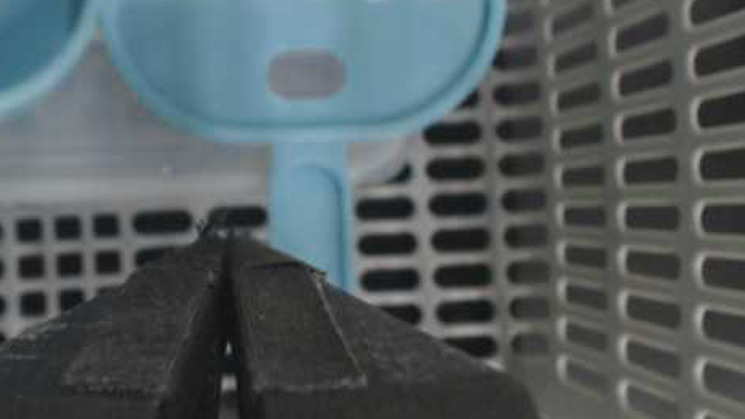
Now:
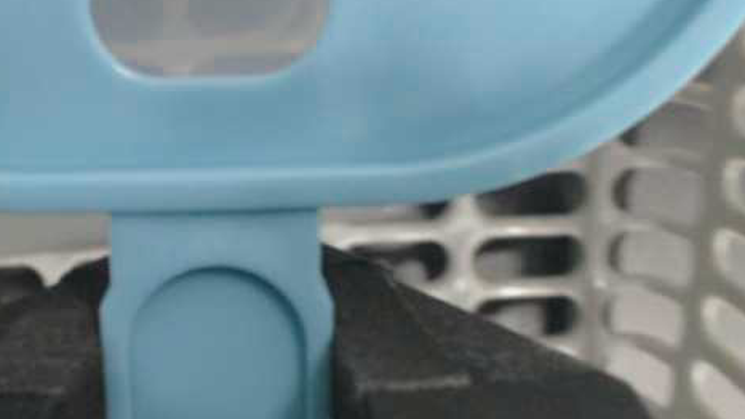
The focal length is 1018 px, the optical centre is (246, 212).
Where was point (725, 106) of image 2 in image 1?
[555, 179]
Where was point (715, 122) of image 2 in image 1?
[552, 188]
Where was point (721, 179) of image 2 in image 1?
[558, 215]
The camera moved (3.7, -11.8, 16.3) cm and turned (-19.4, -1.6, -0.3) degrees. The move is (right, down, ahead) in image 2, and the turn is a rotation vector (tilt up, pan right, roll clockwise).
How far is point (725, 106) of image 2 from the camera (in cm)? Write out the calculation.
Same point in image 1: (555, 179)
Lens distortion: small
Without the rotation = (555, 179) rotated by (19.4, 1.6, 0.3) degrees = (611, -184)
Disparity in y = -184 − 106 = -290 px
Pixels from centre = -184 − 212 = -396 px
Depth = (focal length × move down − pixels from centre × move ahead) ÷ disparity = (1018 × (-11.8) − (-396) × 16.3) ÷ (-290) = (-12012.4 − (-6454.8)) ÷ (-290) = -5557.6 ÷ (-290) = 19.2 cm
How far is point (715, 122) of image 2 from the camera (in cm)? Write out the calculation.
Same point in image 1: (552, 188)
Lens distortion: small
Without the rotation = (552, 188) rotated by (19.4, 1.6, 0.3) degrees = (607, -174)
Disparity in y = -174 − 122 = -296 px
Pixels from centre = -174 − 212 = -386 px
Depth = (focal length × move down − pixels from centre × move ahead) ÷ disparity = (1018 × (-11.8) − (-386) × 16.3) ÷ (-296) = (-12012.4 − (-6291.8)) ÷ (-296) = -5720.6 ÷ (-296) = 19.3 cm
